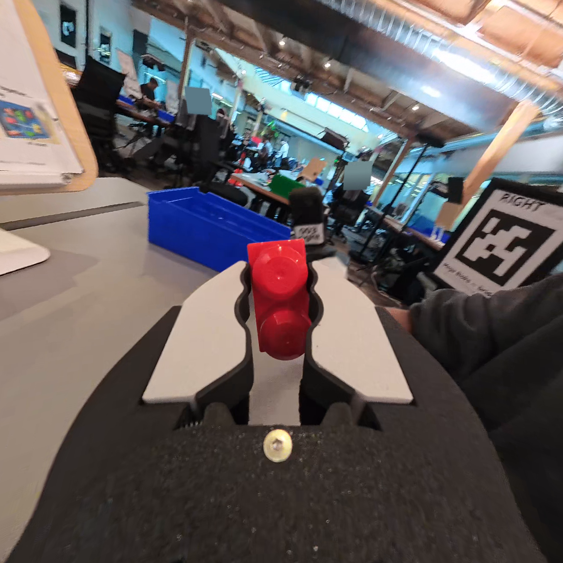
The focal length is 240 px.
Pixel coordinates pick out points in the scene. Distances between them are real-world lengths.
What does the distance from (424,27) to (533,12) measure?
3.087 ft

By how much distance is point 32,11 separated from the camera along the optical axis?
284 millimetres

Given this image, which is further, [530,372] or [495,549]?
[530,372]

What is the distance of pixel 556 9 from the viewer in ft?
8.337

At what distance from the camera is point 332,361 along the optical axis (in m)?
0.071

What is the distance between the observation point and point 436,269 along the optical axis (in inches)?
29.10

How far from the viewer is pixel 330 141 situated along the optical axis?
251.3cm

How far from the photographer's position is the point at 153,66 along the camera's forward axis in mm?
3520

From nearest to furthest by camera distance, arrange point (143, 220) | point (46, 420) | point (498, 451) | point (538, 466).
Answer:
1. point (46, 420)
2. point (538, 466)
3. point (498, 451)
4. point (143, 220)

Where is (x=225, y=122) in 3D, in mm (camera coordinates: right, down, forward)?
(-911, -2572, 3812)

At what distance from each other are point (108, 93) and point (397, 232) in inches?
138.28

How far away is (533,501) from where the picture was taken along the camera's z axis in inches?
10.43

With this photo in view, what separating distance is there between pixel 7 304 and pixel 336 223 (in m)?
4.818

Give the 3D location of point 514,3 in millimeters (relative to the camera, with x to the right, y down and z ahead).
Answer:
(2204, -2637, 2237)

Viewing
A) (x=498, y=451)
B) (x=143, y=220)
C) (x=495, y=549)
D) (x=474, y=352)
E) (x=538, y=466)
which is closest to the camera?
(x=495, y=549)

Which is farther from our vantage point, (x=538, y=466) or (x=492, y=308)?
(x=492, y=308)

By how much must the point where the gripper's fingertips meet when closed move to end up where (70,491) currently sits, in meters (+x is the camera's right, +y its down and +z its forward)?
(-0.040, 0.050, -0.097)

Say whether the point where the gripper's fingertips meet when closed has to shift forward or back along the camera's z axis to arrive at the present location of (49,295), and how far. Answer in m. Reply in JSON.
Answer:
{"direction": "forward", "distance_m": 0.154}

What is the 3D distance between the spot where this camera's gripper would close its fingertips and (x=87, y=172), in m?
0.370

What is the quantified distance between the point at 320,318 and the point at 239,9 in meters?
5.073

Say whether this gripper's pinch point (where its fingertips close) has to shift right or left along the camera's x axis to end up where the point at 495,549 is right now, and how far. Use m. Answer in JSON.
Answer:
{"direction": "right", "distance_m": 0.035}

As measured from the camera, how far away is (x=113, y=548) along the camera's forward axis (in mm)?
37

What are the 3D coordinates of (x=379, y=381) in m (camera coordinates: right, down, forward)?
(0.027, 0.028, 0.065)

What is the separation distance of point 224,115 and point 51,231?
4275 millimetres

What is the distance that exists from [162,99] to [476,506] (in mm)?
6534

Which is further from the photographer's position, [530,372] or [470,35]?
[470,35]

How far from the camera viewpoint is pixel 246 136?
4.925 meters
